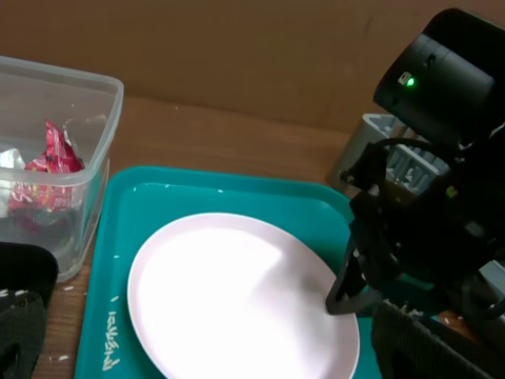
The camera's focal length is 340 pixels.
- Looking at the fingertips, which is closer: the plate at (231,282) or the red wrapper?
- The red wrapper.
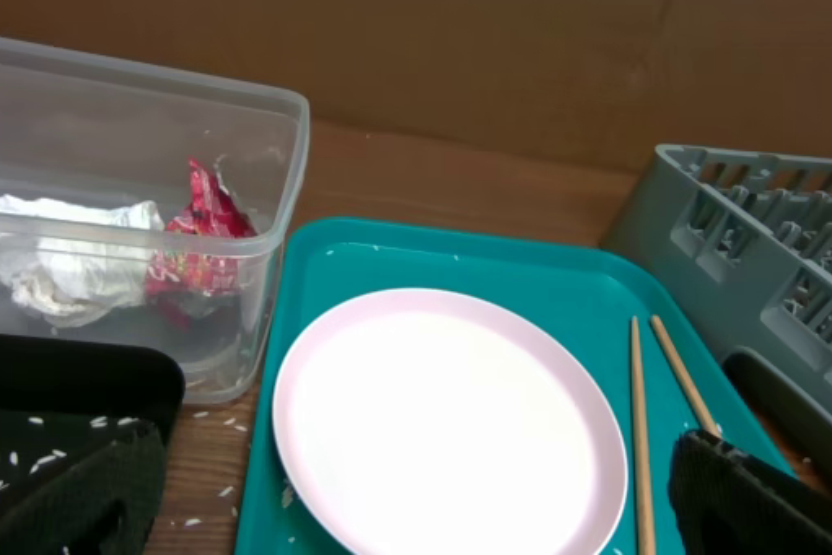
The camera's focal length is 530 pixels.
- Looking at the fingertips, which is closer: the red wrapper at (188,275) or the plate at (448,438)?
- The red wrapper.
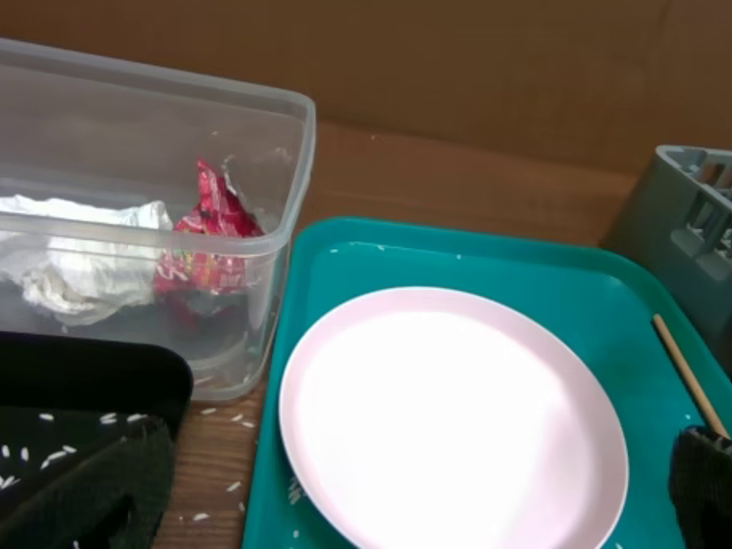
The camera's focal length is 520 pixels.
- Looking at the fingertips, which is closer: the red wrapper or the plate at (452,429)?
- The red wrapper.
